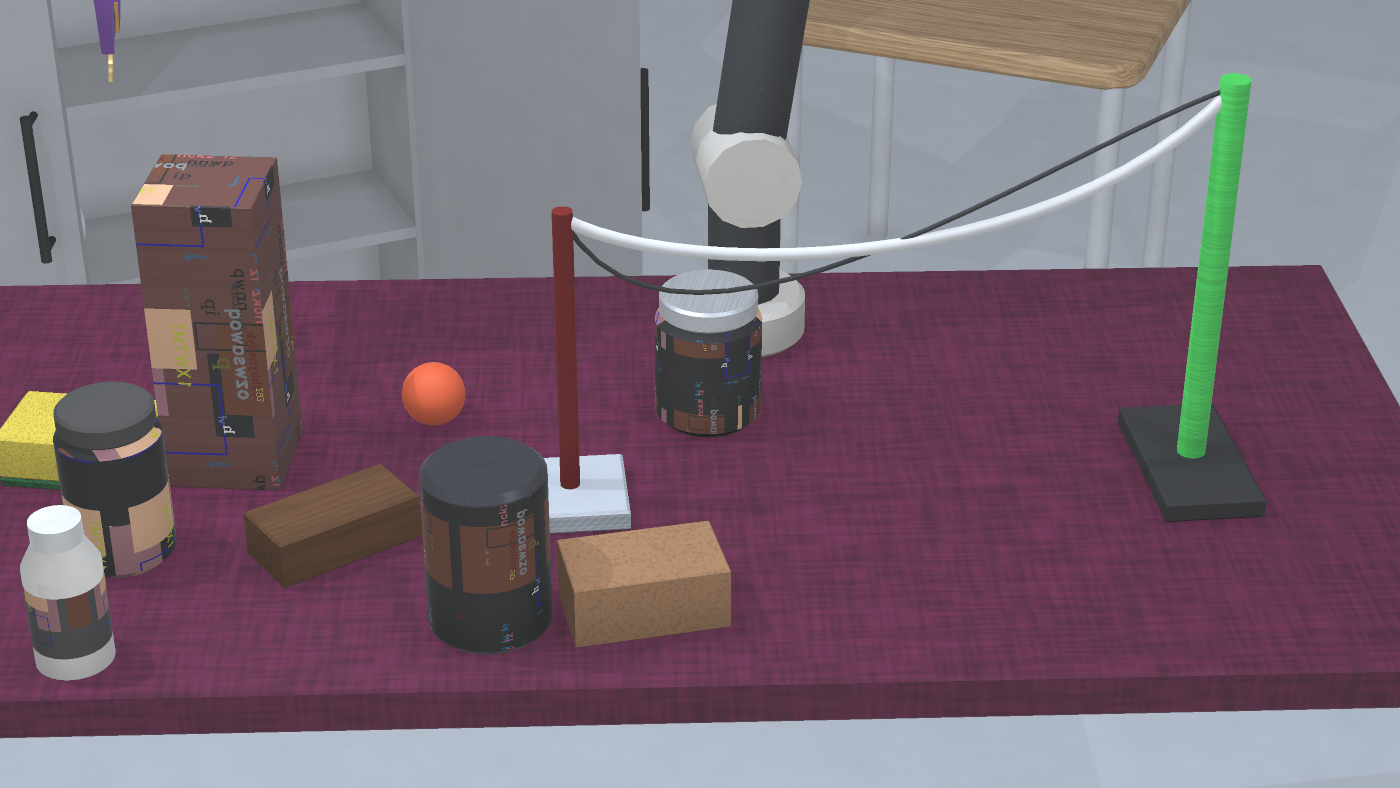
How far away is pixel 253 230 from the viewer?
1.49 meters

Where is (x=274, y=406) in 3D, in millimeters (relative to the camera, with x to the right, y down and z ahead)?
(-272, 8, 1561)

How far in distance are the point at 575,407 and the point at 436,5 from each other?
4.083 ft

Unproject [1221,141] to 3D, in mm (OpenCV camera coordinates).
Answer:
(317, -153, 1481)

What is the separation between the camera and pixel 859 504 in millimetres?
1572

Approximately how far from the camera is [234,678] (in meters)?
1.41

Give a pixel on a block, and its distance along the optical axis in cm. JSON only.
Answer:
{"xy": [332, 525], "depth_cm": 149.2}

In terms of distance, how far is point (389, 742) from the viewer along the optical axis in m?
2.39

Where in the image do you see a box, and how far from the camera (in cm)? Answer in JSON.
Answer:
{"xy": [643, 583], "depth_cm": 142.5}

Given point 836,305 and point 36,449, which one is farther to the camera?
point 836,305

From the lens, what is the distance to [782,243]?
9.687 feet

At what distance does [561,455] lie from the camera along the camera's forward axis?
154.9cm

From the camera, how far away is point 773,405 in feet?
5.51

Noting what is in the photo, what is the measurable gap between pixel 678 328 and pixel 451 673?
31.0 cm

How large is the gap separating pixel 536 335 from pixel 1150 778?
0.90m

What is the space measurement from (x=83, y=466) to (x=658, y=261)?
6.133ft

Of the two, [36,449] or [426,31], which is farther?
[426,31]

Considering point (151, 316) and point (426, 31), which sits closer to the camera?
point (151, 316)

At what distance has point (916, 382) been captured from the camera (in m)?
1.71
